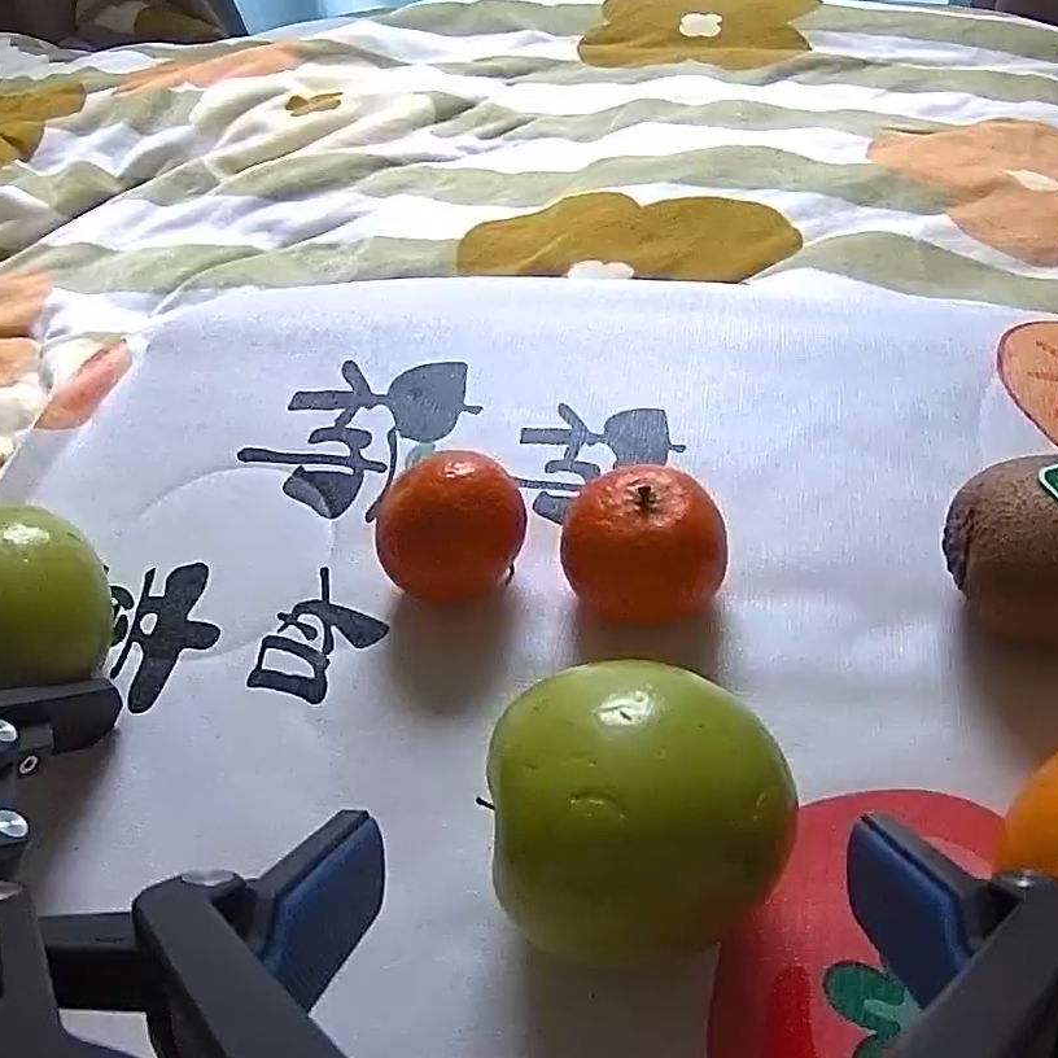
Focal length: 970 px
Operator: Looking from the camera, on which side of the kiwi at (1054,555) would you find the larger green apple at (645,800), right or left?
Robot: left
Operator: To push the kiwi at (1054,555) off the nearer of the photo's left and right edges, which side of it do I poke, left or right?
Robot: left
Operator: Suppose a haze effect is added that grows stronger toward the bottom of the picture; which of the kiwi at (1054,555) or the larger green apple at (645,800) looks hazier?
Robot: the larger green apple
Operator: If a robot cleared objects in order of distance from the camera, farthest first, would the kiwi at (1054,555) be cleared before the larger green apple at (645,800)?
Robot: yes
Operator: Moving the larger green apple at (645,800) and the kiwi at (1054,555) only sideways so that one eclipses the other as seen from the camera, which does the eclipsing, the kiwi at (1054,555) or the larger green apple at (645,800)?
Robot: the larger green apple
